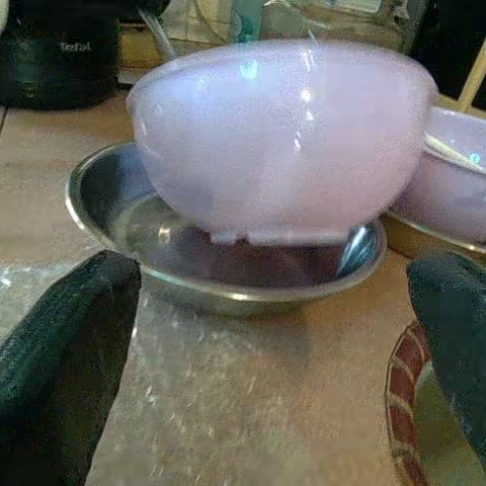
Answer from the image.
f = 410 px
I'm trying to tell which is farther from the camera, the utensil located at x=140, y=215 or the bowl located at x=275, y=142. The utensil is more distant.
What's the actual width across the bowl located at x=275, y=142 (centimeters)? I'd say 7.8 cm.
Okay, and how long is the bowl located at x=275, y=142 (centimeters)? That's around 11.9 cm.
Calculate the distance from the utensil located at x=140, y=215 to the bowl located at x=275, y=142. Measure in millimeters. roughly 113 mm
